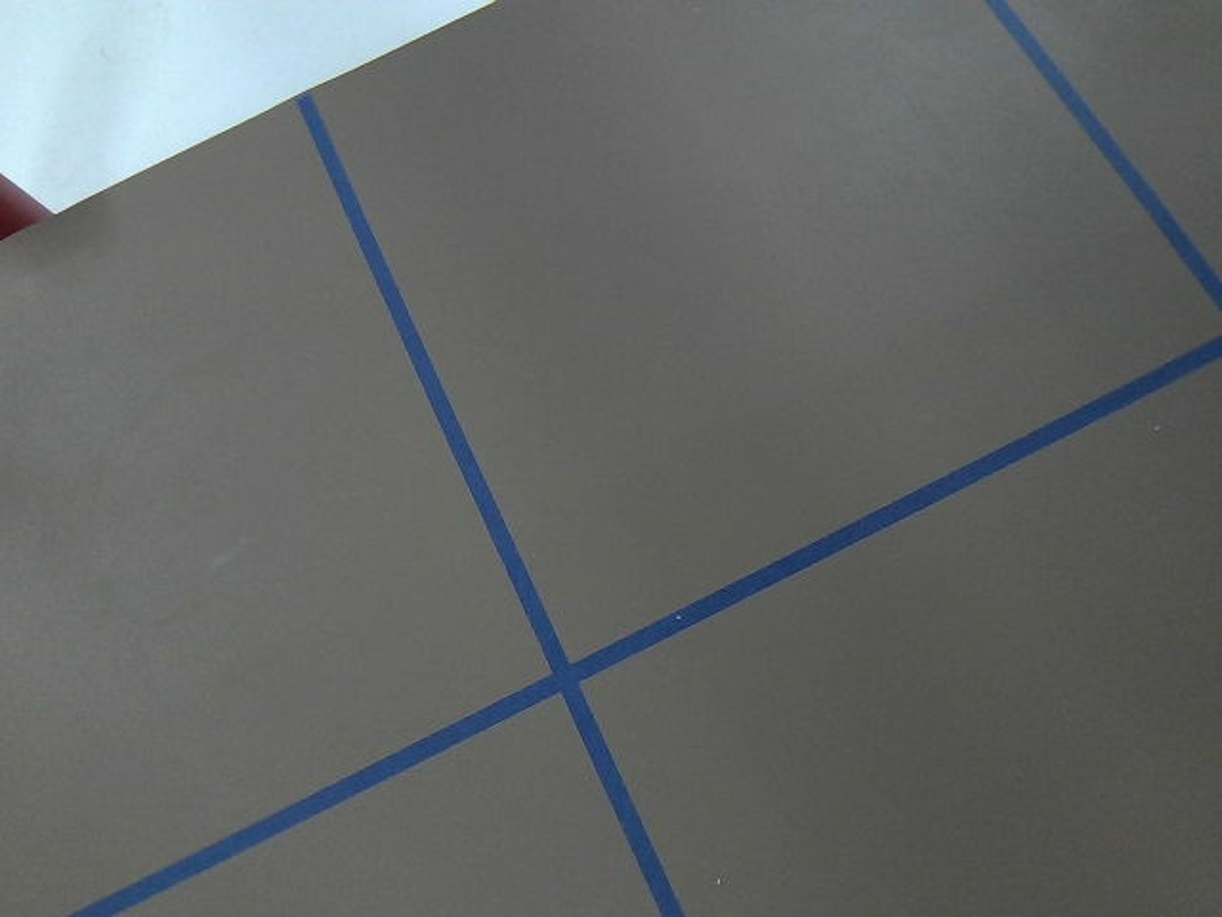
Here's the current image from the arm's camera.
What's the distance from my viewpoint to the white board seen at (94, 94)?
It's 67.4cm away.

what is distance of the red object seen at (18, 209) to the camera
Maybe 58.8cm.

